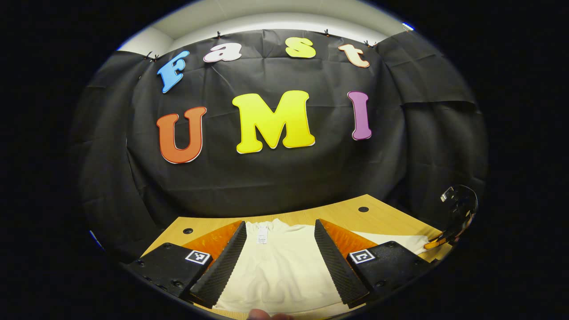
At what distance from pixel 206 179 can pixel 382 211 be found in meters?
0.82

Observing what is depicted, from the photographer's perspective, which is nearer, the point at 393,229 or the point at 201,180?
the point at 393,229

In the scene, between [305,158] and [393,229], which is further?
[305,158]

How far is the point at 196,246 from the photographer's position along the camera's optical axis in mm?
76

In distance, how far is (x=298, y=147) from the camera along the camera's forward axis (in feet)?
1.98

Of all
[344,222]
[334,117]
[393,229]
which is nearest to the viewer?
[393,229]

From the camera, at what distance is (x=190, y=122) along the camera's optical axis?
542 millimetres

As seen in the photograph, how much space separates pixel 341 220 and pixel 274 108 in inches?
23.70

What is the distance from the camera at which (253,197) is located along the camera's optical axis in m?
0.62

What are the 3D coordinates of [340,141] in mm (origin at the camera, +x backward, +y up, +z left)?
(-617, 117, -265)

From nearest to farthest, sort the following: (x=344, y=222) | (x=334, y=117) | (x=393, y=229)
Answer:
(x=393, y=229) → (x=344, y=222) → (x=334, y=117)

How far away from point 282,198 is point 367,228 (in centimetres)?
40.4

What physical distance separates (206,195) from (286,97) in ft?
2.09

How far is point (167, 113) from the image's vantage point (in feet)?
1.70

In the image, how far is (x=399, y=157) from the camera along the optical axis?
667 millimetres

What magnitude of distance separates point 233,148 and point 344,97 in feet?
1.95

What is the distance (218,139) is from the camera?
1.857 feet

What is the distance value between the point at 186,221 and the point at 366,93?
1223 millimetres

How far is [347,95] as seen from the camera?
58.4cm

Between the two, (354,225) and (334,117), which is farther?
(334,117)

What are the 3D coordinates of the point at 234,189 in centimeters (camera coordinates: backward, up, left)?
(-60.4, -13.2, 22.0)

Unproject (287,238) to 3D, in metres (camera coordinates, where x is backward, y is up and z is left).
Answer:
(-0.417, -0.285, -0.015)

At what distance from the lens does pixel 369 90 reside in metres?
0.59
